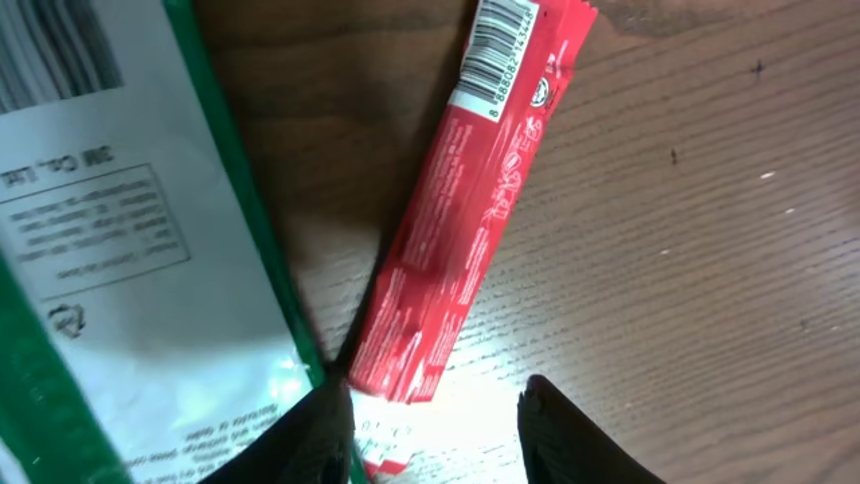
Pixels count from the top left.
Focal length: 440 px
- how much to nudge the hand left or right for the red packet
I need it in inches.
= 0.3 to the right
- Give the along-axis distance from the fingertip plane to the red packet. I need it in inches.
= 1.5
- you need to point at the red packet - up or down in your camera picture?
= up
